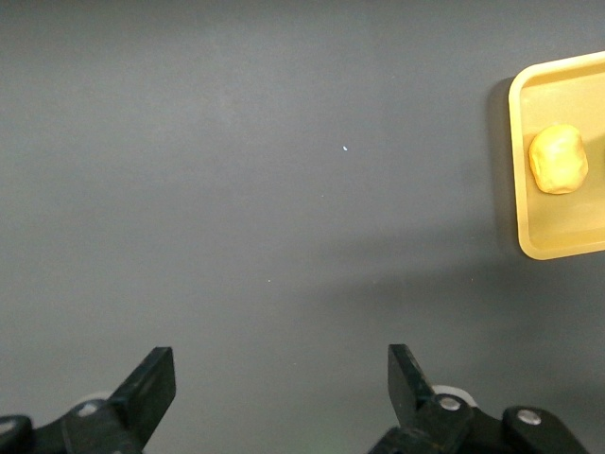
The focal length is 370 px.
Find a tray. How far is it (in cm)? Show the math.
Position in the image: (563, 90)
Endpoints: (556, 61), (556, 257)
Apparent size = 257 - 61 = 196 px
True size ≈ 26.6 cm
Distance from the camera = focal length × true size / apparent size = 370 × 26.6 / 196 = 50.2 cm
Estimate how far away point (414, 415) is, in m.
0.110
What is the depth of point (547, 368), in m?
0.580
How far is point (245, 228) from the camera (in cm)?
54.4
